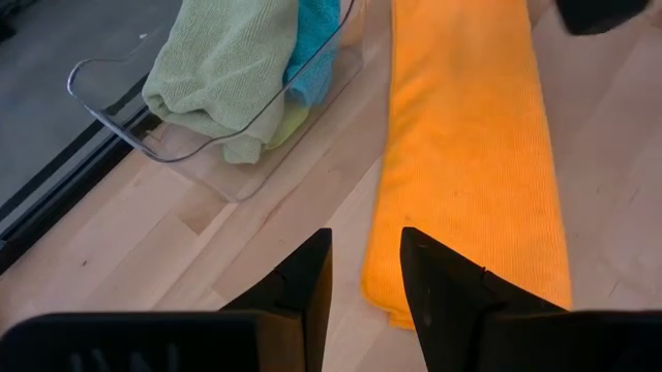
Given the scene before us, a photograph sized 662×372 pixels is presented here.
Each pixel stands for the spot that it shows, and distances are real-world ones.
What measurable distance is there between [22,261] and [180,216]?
175mm

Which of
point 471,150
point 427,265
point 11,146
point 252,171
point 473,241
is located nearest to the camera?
point 427,265

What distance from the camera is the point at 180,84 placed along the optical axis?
0.315m

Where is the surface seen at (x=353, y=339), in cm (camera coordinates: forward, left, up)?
(26.6, -1.5, -12.0)

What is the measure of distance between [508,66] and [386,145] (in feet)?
0.494

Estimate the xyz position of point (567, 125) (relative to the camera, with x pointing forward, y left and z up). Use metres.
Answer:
(0.314, -0.221, 0.060)

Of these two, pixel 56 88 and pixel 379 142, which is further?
pixel 56 88

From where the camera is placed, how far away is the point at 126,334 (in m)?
0.034

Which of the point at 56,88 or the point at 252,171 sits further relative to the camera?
the point at 56,88

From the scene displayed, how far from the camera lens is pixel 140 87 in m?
0.360

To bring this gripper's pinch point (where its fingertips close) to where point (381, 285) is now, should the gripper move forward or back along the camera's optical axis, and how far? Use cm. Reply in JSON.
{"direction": "forward", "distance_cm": 16.2}

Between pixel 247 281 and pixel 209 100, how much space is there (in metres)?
0.166

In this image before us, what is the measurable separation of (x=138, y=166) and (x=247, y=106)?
0.546 ft

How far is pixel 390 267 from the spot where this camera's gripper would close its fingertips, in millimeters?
177

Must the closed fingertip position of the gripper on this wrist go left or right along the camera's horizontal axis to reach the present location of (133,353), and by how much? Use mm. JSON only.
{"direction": "left", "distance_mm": 31}

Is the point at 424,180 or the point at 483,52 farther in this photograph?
the point at 483,52

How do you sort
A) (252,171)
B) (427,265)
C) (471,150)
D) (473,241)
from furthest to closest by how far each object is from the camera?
1. (252,171)
2. (471,150)
3. (473,241)
4. (427,265)

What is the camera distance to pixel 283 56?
0.996 feet

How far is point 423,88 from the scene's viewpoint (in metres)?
0.349

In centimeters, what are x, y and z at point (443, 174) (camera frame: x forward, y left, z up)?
(30.8, -10.1, 1.4)

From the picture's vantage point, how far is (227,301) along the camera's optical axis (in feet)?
0.967

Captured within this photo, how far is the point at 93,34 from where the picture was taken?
1964 mm

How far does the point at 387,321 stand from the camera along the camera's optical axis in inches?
10.54

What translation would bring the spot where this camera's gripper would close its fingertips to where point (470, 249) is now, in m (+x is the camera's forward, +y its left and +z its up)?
(0.168, -0.103, -0.031)

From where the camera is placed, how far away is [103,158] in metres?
0.368

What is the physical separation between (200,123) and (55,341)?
1.022 ft

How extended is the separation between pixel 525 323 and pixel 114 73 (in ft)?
1.270
